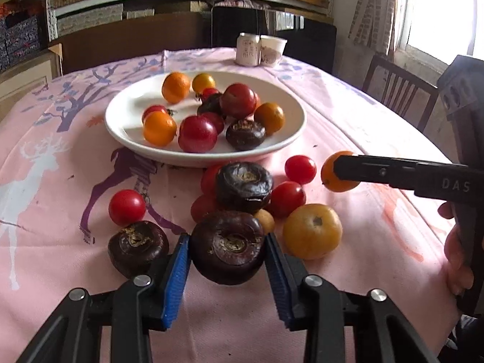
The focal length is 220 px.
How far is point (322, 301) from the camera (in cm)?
6.4
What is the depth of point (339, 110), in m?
0.360
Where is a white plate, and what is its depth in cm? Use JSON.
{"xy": [124, 110], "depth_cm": 26.5}
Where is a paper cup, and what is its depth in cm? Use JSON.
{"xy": [271, 46], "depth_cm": 50.5}
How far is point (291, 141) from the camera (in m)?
0.210
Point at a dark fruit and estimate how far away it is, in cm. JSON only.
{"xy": [225, 245], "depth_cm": 10.9}
